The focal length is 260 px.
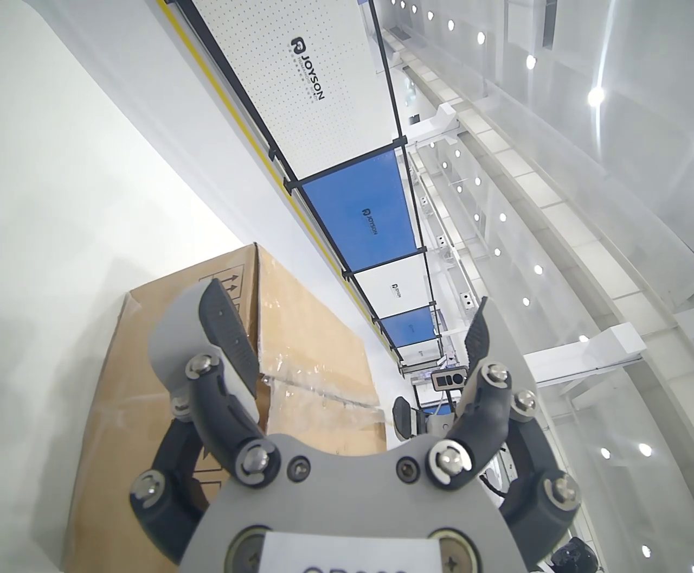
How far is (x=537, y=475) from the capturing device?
0.065m

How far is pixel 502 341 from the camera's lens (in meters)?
0.091

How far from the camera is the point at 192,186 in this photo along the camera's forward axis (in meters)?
1.287

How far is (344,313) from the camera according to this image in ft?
10.558

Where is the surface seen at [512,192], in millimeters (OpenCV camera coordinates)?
(4748, -2846, 7635)

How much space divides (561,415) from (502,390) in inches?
346.11

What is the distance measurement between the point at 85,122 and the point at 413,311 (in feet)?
15.221

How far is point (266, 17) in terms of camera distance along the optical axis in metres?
1.536

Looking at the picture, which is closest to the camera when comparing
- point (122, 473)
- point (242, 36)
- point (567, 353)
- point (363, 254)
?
point (122, 473)

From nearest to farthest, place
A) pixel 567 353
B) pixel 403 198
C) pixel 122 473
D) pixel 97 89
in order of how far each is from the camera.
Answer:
pixel 122 473
pixel 97 89
pixel 403 198
pixel 567 353

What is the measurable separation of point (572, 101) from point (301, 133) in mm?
6546

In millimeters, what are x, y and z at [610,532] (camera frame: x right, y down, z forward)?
(5670, 5438, 4775)

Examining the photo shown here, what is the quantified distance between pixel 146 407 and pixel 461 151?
1056.8cm

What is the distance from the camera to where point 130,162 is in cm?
30.3

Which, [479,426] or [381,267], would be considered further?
[381,267]

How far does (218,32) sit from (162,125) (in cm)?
97.1

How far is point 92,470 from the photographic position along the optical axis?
0.173 metres

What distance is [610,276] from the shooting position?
5232mm

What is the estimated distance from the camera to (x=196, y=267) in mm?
237

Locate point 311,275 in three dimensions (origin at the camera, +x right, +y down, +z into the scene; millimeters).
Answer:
(-408, -114, 2505)

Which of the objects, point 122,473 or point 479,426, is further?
point 122,473

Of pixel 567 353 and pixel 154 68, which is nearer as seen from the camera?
pixel 154 68

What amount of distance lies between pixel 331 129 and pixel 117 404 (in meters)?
2.396
